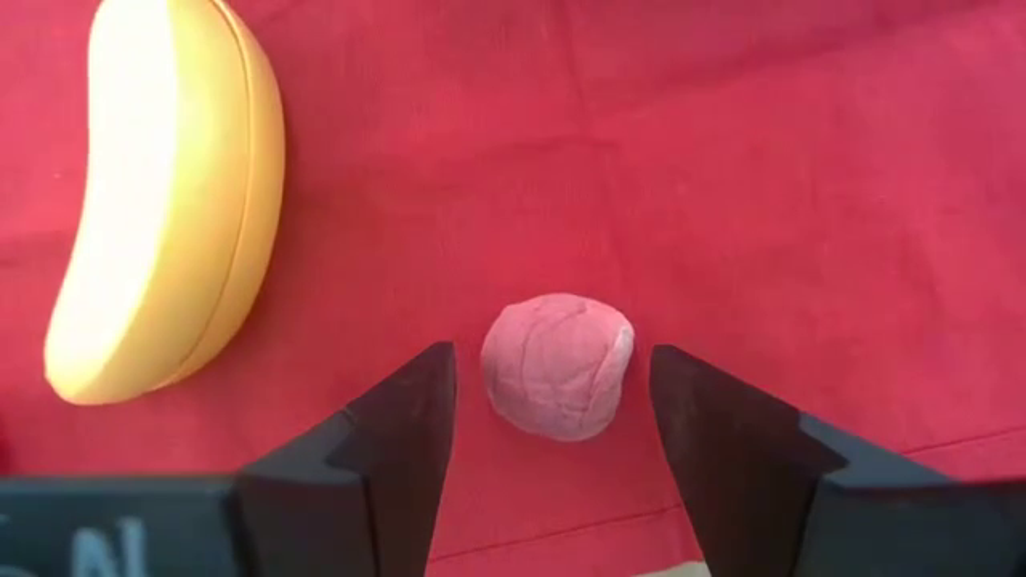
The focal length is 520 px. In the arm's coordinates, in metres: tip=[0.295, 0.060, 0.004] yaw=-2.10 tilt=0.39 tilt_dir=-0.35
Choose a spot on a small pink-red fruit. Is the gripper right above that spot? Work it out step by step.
Small pink-red fruit: pixel (557, 364)
Where the gripper would land: (560, 375)
Offset right in the image: about -0.002 m
Offset up in the image: about 0.003 m
Image right, in the arm's axes = (cos(yaw), sin(yaw)) = (cos(-2.10), sin(-2.10)) = (-0.505, -0.863)
Image up, in the arm's axes = (-sin(yaw), cos(yaw)) = (0.863, -0.505)
Move = offset right * image right + offset up * image up = -0.002 * (-0.505, -0.863) + 0.003 * (0.863, -0.505) = (0.004, 0.000) m
New position = tip + move = (0.295, 0.060) + (0.004, 0.000) = (0.299, 0.060) m
Distance to move = sqrt(0.004^2 + 0.000^2) = 0.004 m
Lined up (within 0.02 m)? 0.004 < 0.02, so yes
